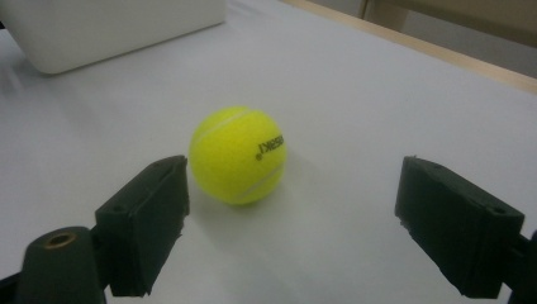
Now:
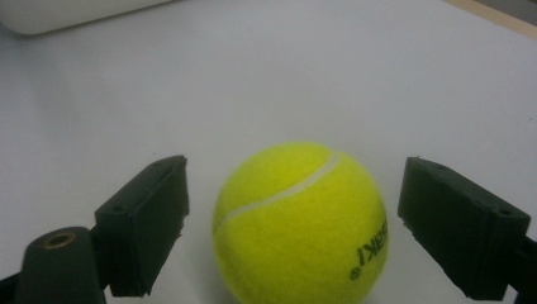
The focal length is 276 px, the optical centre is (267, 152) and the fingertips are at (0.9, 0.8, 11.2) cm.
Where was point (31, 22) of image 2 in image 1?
[53, 63]
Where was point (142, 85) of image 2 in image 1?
[139, 100]
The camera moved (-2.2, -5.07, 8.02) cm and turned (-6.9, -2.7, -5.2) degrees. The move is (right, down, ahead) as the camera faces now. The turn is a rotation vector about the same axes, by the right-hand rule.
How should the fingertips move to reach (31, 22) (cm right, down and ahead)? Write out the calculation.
Same point in image 1: (53, 63)
Lens distortion: small
Without the rotation = (53, 63) rotated by (6.9, 2.7, 5.2) degrees = (73, 9)
Shift in x = 73 - 31 = 42 px
Pixels from centre = 73 - 267 = -194 px
Depth = (focal length * move right - pixels from centre * move ahead) / shift = (276 * (-2.2) - (-194) * 8.02) / 42 = (-607.2 - (-1555.88)) / 42 = 948.68 / 42 = 22.6 cm
Right of the camera: about -19.5 cm
Down from the camera: about -10.9 cm
From the fingertips = (right, down, depth) - fingertips = (-19.5, -10.9, 22.6) - (0.9, 0.8, 11.2) = (-20.4, -11.7, 11.4) cm
Would the fingertips close on that exact spot? no
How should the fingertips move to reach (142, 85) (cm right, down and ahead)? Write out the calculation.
Same point in image 1: (139, 100)
Lens distortion: small
Without the rotation = (139, 100) rotated by (6.9, 2.7, 5.2) degrees = (157, 55)
Shift in y = 55 - 85 = -30 px
Pixels from centre = 55 - 152 = -97 px
Depth = (focal length * move down - pixels from centre * move ahead) / shift = (276 * (-5.07) - (-97) * 8.02) / (-30) = (-1399.32 - (-777.94)) / (-30) = -621.38 / (-30) = 20.7 cm
Right of the camera = (x - centre x) * depth / focal length = (142 - 267) * 20.7 / 276 = -9.4 cm
Down from the camera = (y - centre y) * depth / focal length = (85 - 152) * 20.7 / 276 = -5.0 cm
From the fingertips = (right, down, depth) - fingertips = (-9.4, -5.0, 20.7) - (0.9, 0.8, 11.2) = (-10.3, -5.8, 9.5) cm
Would the fingertips close on that exact spot? no
